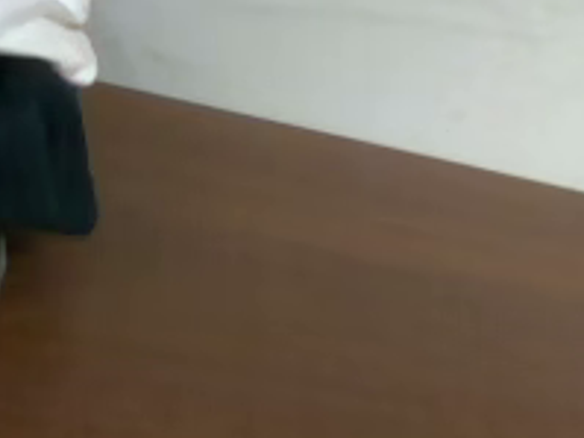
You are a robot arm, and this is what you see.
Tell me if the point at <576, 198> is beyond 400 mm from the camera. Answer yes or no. yes
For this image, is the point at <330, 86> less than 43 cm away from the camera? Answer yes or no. no
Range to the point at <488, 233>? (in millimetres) 559 mm
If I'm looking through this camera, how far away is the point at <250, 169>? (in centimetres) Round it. 56 cm
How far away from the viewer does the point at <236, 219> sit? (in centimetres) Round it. 51 cm
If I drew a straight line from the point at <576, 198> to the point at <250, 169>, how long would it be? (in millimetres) 229 mm
